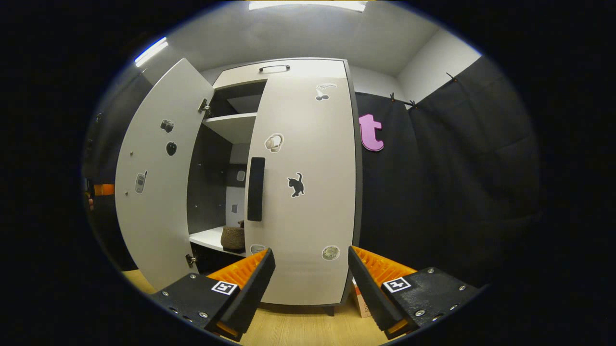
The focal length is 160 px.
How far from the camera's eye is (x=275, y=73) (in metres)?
0.41

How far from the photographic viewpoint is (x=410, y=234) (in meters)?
0.73

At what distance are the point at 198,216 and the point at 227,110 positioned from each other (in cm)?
51.9

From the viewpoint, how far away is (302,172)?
33.7 centimetres

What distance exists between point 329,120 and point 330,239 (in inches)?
12.74

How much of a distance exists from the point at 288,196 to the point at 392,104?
1.11 meters

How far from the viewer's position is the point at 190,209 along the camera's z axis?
0.40 metres

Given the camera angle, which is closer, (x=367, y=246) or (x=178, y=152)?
(x=178, y=152)

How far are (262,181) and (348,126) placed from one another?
10.19 inches

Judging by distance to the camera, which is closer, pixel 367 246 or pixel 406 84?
pixel 367 246

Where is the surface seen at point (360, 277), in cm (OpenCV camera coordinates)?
(4.2, 9.3, 9.5)

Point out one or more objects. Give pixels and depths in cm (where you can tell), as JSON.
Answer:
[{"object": "white shoe cabinet", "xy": [288, 70], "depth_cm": 41.6}, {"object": "small cardboard box", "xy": [359, 299]}, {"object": "brownish shoe", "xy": [233, 237]}, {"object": "dark handle", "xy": [255, 188], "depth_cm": 29.0}]

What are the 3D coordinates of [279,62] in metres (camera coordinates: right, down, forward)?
(-0.115, -0.511, 0.431)

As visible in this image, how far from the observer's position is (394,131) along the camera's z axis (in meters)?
0.86

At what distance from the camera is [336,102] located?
37.6 centimetres

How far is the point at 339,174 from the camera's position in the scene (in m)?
0.34

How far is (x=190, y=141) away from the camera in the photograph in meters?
0.37
